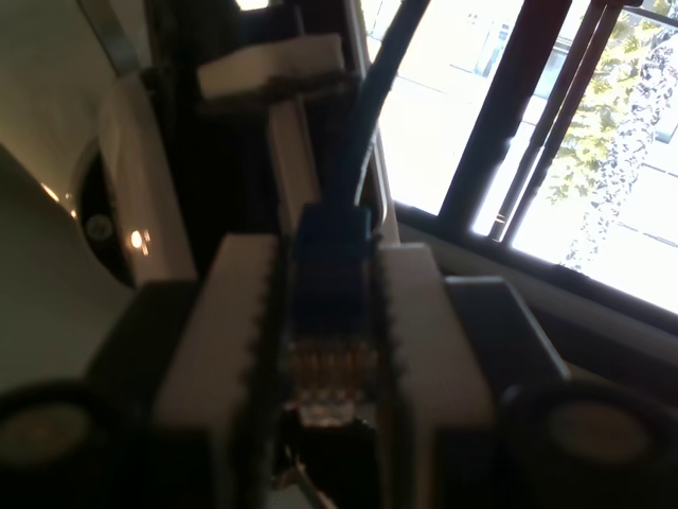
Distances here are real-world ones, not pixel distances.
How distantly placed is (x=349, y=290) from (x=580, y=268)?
289.6cm

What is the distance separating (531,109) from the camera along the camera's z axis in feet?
8.992

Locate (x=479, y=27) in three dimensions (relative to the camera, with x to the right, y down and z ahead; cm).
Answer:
(60.5, -98.0, 275.2)

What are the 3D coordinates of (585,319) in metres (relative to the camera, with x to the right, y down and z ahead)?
(1.065, 0.260, 2.777)

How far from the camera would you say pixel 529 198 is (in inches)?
111.09

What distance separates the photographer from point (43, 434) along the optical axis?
0.066 m

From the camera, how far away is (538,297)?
9.212 ft

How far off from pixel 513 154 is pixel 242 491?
285.7cm

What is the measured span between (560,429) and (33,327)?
2.586 metres

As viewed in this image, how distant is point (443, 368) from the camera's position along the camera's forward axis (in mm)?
81

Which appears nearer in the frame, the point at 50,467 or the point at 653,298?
the point at 50,467

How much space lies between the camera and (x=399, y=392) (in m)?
0.078

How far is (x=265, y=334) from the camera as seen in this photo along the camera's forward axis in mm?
90

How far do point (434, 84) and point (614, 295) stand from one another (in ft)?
3.890

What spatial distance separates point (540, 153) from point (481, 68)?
1.448 ft

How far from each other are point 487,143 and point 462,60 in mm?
370

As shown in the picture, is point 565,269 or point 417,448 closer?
point 417,448

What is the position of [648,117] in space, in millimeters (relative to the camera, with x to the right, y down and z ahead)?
(1297, -587, 2701)

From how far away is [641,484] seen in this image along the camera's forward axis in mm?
62

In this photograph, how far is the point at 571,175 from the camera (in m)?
2.773

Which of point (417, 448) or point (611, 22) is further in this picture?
point (611, 22)
